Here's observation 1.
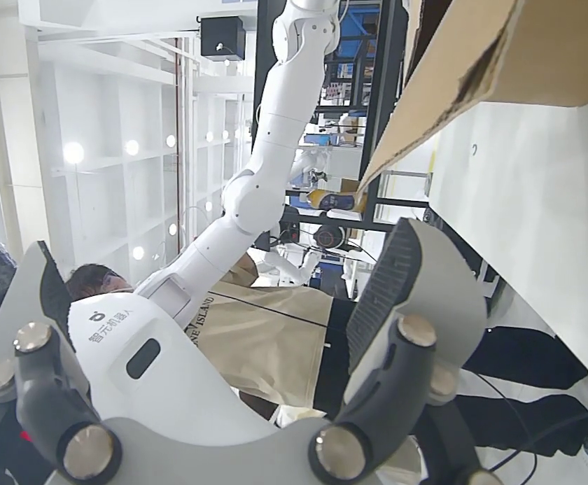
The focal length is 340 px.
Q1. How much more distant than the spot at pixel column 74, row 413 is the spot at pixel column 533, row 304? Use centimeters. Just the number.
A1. 33.7

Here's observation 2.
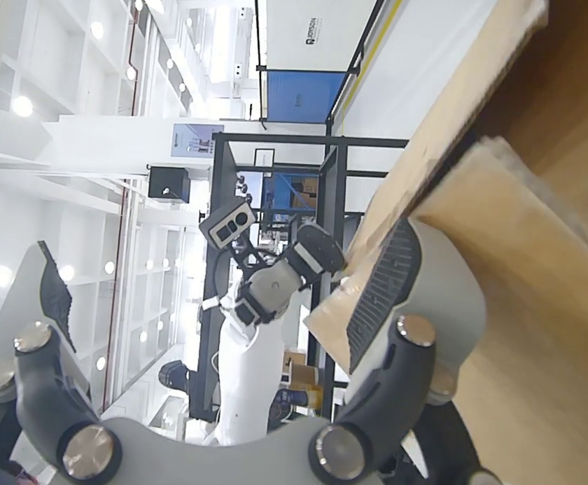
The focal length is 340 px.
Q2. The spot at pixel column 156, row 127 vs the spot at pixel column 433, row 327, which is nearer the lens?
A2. spot at pixel column 433, row 327

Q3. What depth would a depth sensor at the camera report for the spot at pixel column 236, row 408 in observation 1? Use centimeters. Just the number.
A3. 45.7

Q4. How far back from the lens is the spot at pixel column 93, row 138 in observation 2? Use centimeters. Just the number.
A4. 343.9

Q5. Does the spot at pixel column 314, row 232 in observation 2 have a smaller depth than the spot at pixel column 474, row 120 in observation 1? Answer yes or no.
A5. Yes.

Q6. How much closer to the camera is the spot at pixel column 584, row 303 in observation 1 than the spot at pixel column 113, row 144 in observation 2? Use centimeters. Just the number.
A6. 314.6

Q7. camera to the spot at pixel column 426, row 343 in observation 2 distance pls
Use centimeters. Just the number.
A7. 8.2

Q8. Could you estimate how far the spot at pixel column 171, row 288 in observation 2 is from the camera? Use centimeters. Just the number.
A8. 584.2

